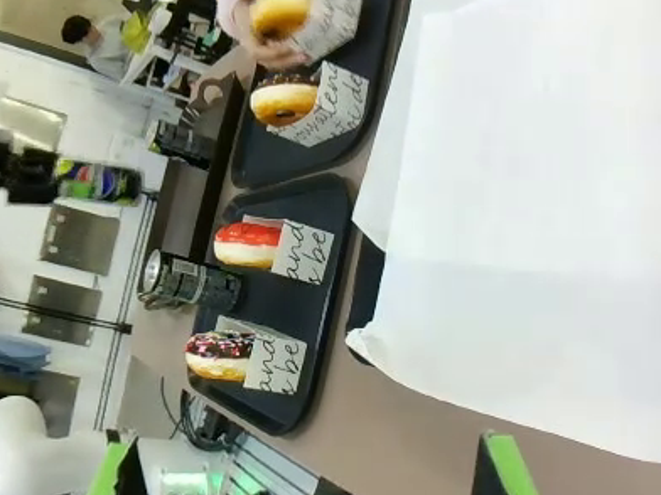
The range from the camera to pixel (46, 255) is 145.7 inches.
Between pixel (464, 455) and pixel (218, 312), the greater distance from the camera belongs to pixel (218, 312).
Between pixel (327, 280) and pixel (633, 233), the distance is 12.3 inches.
